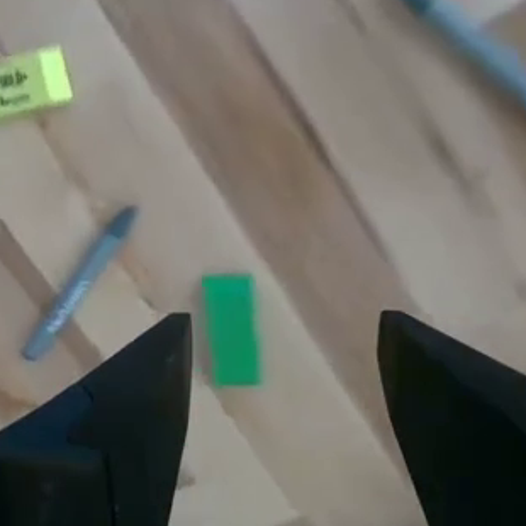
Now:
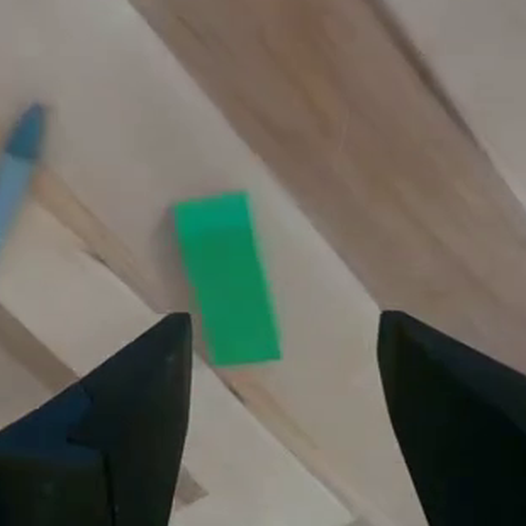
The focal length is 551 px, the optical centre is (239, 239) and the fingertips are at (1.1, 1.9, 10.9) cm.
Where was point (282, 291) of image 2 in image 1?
[265, 339]
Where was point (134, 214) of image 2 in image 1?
[178, 279]
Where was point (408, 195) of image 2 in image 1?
[349, 291]
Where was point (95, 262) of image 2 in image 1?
[148, 306]
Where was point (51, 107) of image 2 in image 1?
[138, 208]
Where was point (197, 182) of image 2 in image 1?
[220, 264]
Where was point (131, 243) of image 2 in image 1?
[172, 297]
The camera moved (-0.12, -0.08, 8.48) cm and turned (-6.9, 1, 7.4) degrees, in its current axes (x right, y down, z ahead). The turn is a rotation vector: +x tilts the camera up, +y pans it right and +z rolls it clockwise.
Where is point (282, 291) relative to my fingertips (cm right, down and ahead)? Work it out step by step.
In image 1: (265, 339)
Lens distortion: small, but there's too little parallax to triangulate reliably
Depth by eye ≈ 15.0 cm
Right of the camera = (x - centre x) × depth / focal length = (282 - 239) × 15.0 / 551 = 1.2 cm
Down from the camera = (y - centre y) × depth / focal length = (291 - 239) × 15.0 / 551 = 1.4 cm
Offset = (right, down, depth) - fingertips = (1.2, 1.4, 15.0) - (1.1, 1.9, 10.9) = (0.1, -0.5, 4.1) cm
Would closing now pinch that exact spot? no
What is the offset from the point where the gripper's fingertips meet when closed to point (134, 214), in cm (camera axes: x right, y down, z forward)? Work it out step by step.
In image 1: (178, 279)
Lens distortion: small
With the camera's turn undone = (178, 279) rotated by (6.9, -1, -7.4) degrees = (170, 221)
Disparity in x = 170 - 134 = 36 px
Pixels from centre = 170 - 239 = -69 px
Depth = (focal length × move right - pixels from centre × move ahead) / disparity = (551 × (-0.12) - (-69) × 8.48) / 36 = (-66.12 - (-585.12)) / 36 = 519 / 36 = 14.4 cm
Right of the camera = (x - centre x) × depth / focal length = (134 - 239) × 14.4 / 551 = -2.7 cm
Down from the camera = (y - centre y) × depth / focal length = (214 - 239) × 14.4 / 551 = -0.7 cm
Offset = (right, down, depth) - fingertips = (-2.7, -0.7, 14.4) - (1.1, 1.9, 10.9) = (-3.8, -2.6, 3.5) cm
Would closing now pinch that exact spot? no
